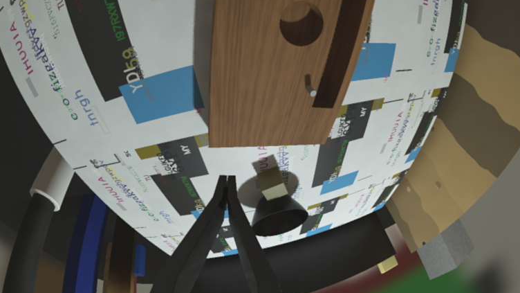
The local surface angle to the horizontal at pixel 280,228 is 70 deg.
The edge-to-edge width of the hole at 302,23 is 46 millimetres.
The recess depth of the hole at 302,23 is 20 millimetres.
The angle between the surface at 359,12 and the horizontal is 90 deg.
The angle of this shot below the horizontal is 45 deg.
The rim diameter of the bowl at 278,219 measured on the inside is 122 millimetres.
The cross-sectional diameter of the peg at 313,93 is 7 millimetres.
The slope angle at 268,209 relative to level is 69 deg.
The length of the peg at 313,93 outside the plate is 13 millimetres.
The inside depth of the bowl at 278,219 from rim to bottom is 54 millimetres.
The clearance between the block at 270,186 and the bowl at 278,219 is 18 millimetres.
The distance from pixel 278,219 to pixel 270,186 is 162 millimetres.
